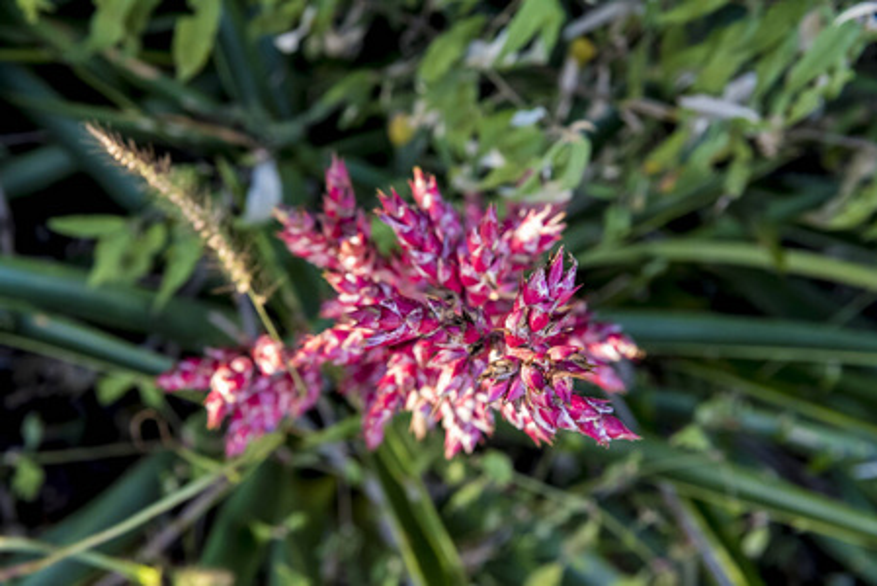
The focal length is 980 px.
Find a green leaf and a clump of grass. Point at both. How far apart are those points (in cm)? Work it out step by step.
Green leaf: pixel (88, 225), depth ≈ 42.4 cm
Clump of grass: pixel (184, 208), depth ≈ 27.4 cm
Difference in the image plane ≈ 8.1 cm
Depth difference = 42.4 − 27.4 = 15.0 cm
Straight-line distance = √(difference in the image plane² + depth difference²) = √(8.1² + 15.0²) = 17.0 cm
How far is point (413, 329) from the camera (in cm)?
26.3
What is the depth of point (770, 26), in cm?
37.8
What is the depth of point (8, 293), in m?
0.433
